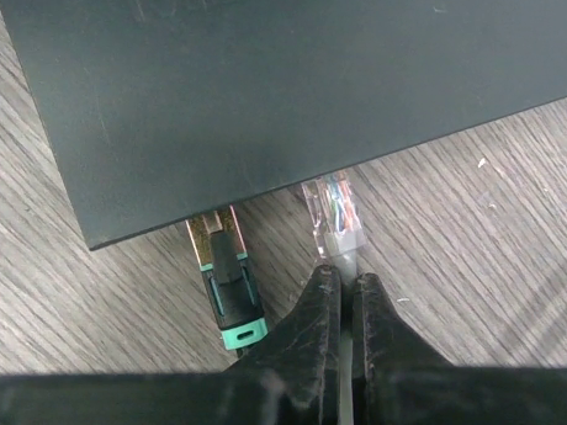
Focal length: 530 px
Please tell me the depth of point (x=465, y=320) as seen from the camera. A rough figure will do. Approx. 16 cm
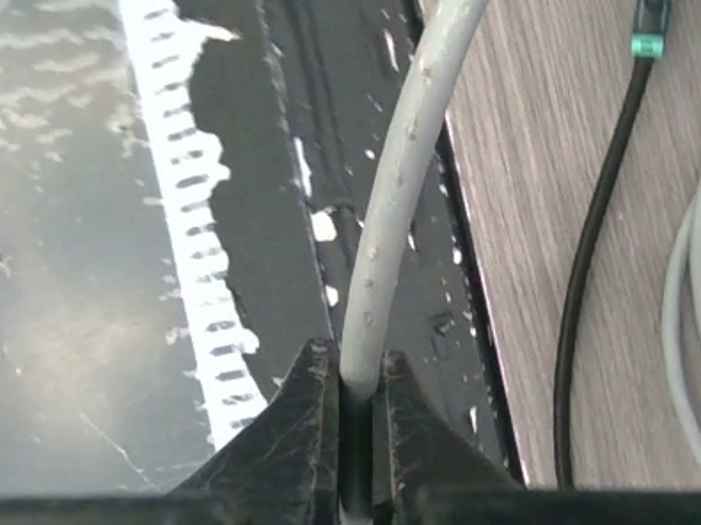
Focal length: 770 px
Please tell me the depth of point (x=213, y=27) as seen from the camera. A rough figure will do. Approx. 34 cm
